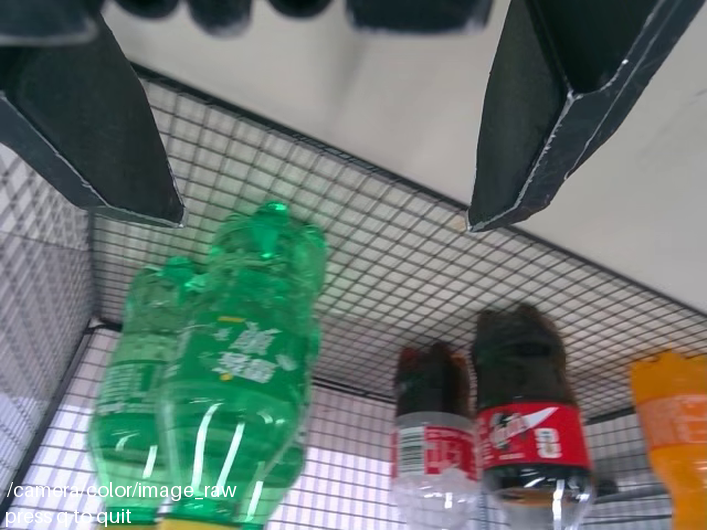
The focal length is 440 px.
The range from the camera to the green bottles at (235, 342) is 181 millimeters.
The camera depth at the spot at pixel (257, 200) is 236 millimeters.
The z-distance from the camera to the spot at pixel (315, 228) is 247 millimeters.
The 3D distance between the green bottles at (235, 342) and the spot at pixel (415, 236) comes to 117 millimeters.
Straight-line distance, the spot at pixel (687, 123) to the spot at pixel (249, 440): 222 millimeters.
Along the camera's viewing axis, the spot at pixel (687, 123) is 179 millimeters out.
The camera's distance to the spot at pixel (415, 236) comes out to 247 millimeters.
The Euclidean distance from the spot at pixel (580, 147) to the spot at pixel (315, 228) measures 192 millimeters.
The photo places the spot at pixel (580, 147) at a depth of 64 millimeters.
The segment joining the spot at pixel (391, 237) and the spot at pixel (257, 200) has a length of 77 millimeters.
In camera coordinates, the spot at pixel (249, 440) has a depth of 173 millimeters.
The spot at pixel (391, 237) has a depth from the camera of 250 millimeters.
